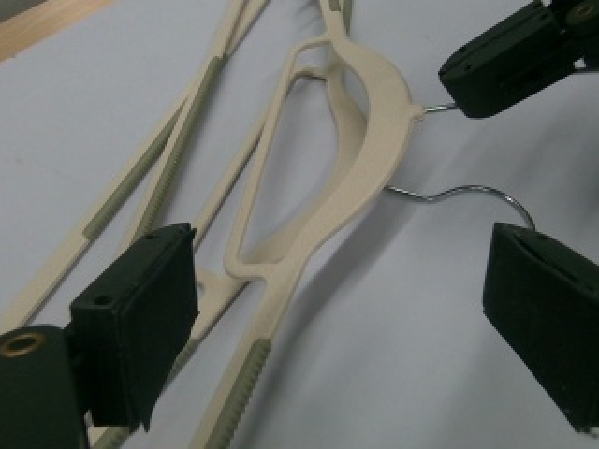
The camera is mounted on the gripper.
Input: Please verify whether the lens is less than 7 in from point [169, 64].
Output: No.
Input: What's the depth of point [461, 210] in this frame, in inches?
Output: ~7.6 in.
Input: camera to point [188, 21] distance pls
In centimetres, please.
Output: ~29.6 cm.
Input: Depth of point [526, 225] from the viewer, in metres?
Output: ~0.188 m.
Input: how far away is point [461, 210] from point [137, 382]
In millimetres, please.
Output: ~166 mm.
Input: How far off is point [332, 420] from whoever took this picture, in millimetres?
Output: ~147 mm.
